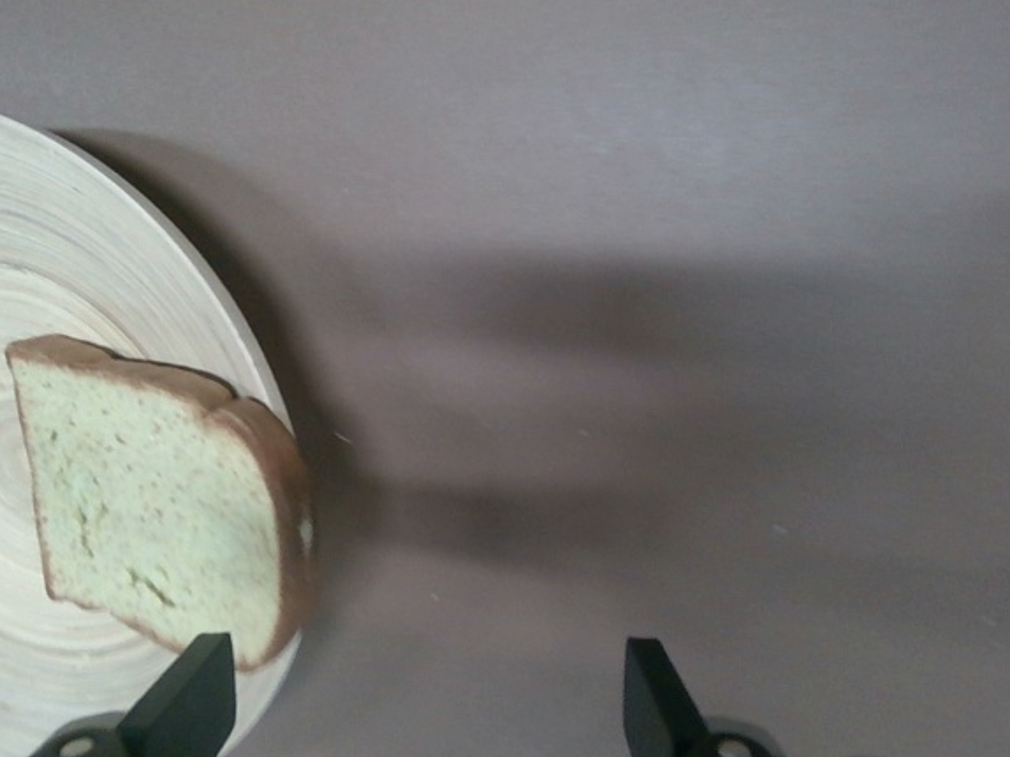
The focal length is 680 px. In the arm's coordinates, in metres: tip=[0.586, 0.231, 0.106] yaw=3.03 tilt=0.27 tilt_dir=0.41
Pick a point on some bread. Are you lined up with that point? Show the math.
Bread: pixel (162, 511)
Going straight down, the gripper lands at: (515, 491)
Error right in the image: about -0.128 m
Error up in the image: about -0.001 m
Image right, in the arm's axes = (cos(yaw), sin(yaw)) = (cos(3.03), sin(3.03)) = (-0.994, 0.111)
Image up, in the arm's axes = (-sin(yaw), cos(yaw)) = (-0.111, -0.994)
Move = error right * image right + error up * image up = -0.128 * (-0.994, 0.111) + (-0.001) * (-0.111, -0.994) = (0.127, -0.013) m
Goal = tip + move = (0.586, 0.231) + (0.127, -0.013) = (0.713, 0.218) m
Distance to move = sqrt(0.127^2 + (-0.013)^2) = 0.128 m
Lined up (within 0.02 m)? 0.128 >= 0.02, so no
